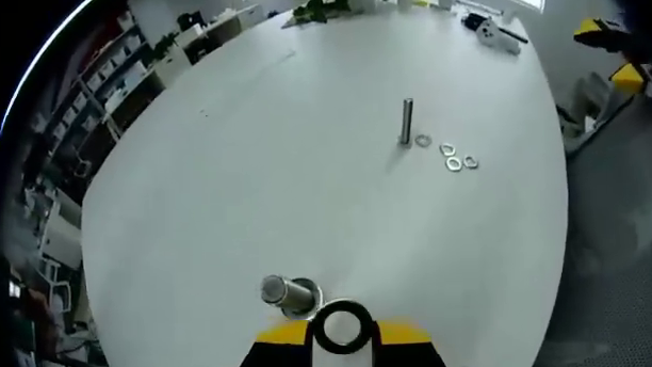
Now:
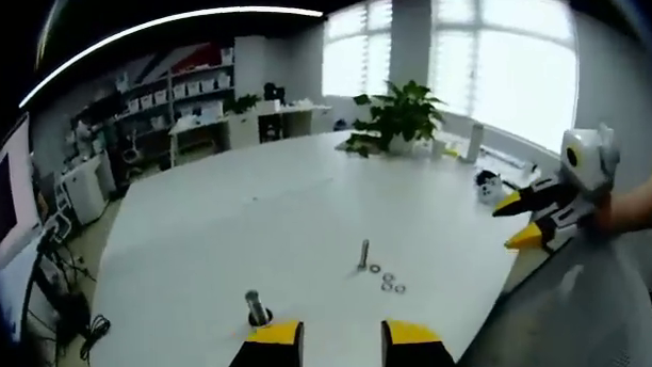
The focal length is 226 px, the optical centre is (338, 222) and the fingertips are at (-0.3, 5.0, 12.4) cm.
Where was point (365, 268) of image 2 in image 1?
[410, 143]
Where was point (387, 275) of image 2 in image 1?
[444, 148]
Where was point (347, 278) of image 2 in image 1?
[392, 165]
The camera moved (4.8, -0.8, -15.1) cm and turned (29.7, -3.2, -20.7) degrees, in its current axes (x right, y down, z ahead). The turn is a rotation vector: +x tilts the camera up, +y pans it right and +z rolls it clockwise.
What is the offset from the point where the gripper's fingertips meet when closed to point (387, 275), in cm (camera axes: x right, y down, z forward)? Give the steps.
In image 1: (444, 148)
Lens distortion: too large to triangulate
Estimated depth ≈ 37.4 cm
Right of the camera ≈ 8.3 cm
Down from the camera ≈ 9.1 cm
From the fingertips = (right, down, depth) − fingertips = (8.3, 9.1, 37.4) − (-0.3, 5.0, 12.4) = (8.6, 4.1, 25.0) cm
Would the fingertips close on that exact spot? no
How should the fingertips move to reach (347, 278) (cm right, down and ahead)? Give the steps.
In image 1: (392, 165)
Lens distortion: small
Corrected for the turn = (392, 165) rotated by (-29.7, 3.2, 20.7) degrees = (403, 309)
Parallax in x = 403 − 347 = 56 px
Pixels from centre = 403 − 338 = 65 px
Depth = (focal length × move right − pixels from centre × move ahead) / parallax = (226 × 4.8 − 65 × (-15.1)) / 56 = (1084.8 − (-981.5)) / 56 = 2066.3 / 56 = 36.9 cm
Right of the camera ≈ 1.5 cm
Down from the camera ≈ 9.3 cm
From the fingertips = (right, down, depth) − fingertips = (1.5, 9.3, 36.9) − (-0.3, 5.0, 12.4) = (1.8, 4.3, 24.5) cm
Would the fingertips close on that exact spot? no
